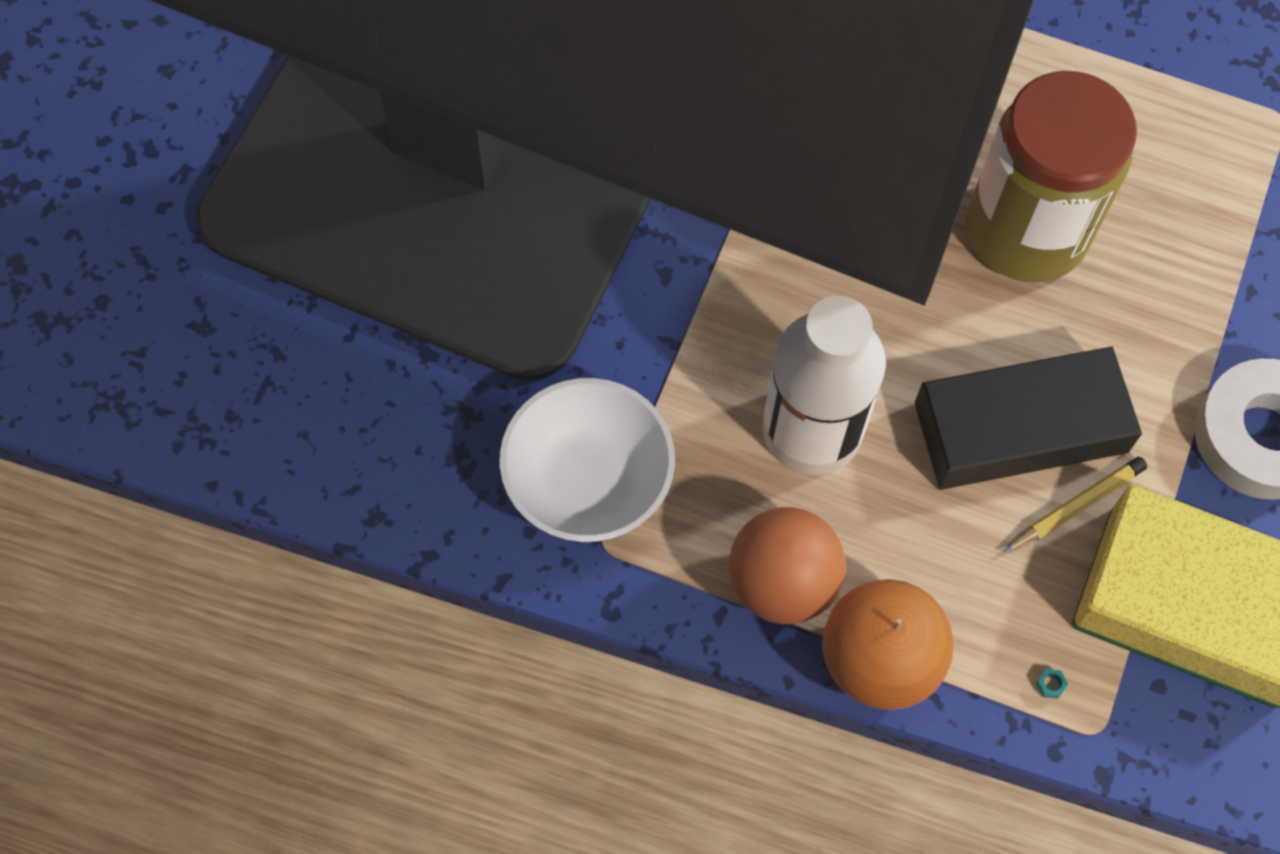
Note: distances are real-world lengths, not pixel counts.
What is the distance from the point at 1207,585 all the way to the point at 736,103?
32.9 centimetres

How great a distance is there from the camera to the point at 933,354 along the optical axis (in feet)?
3.182

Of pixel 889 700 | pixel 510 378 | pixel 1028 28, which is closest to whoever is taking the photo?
pixel 889 700

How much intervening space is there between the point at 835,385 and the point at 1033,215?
0.493 ft

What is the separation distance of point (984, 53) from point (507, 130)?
0.287 m

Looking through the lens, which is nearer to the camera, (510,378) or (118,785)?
(510,378)

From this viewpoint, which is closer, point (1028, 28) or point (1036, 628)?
point (1036, 628)

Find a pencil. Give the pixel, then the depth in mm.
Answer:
(1081, 502), 932 mm

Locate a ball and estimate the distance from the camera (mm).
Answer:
(787, 565), 867 mm

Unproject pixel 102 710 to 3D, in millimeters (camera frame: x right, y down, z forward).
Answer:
(-520, 274, 1784)

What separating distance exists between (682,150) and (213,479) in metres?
0.298

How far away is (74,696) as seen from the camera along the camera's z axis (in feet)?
5.868

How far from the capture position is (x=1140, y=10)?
105.5 cm

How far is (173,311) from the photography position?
976 mm

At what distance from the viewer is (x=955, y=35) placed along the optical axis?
68.8cm

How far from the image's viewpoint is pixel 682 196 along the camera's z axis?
0.886 meters

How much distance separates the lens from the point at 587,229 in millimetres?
986

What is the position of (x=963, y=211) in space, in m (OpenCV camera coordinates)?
(0.176, -0.117, 1.002)

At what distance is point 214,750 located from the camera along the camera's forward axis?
5.808 ft
